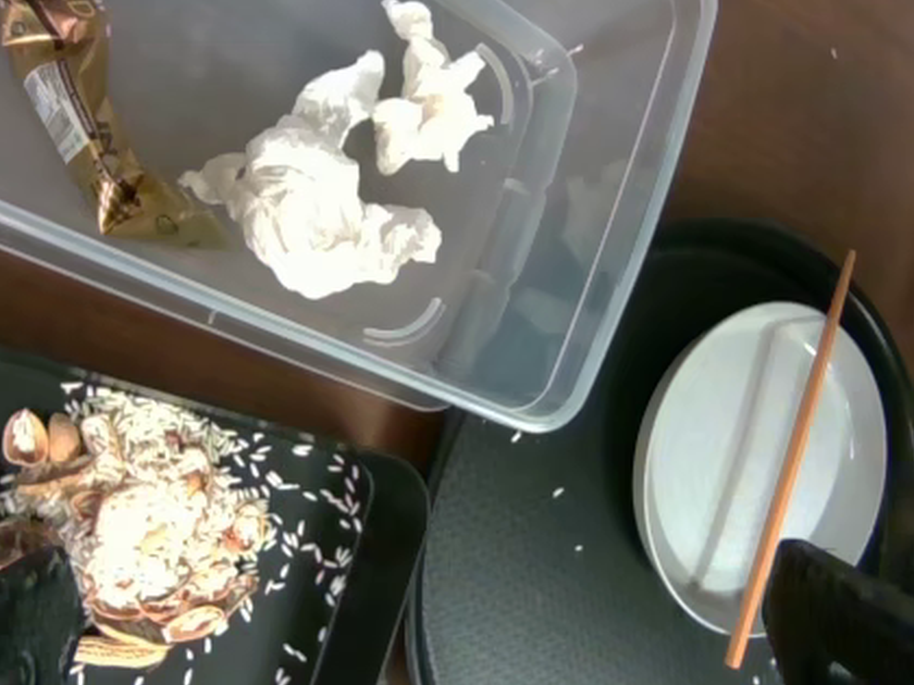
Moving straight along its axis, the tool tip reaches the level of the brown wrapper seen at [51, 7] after 186 mm.
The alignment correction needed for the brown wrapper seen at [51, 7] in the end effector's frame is 125 mm to the left and 67 mm up.
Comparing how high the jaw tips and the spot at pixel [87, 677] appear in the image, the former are higher.
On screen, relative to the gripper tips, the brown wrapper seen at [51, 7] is higher.
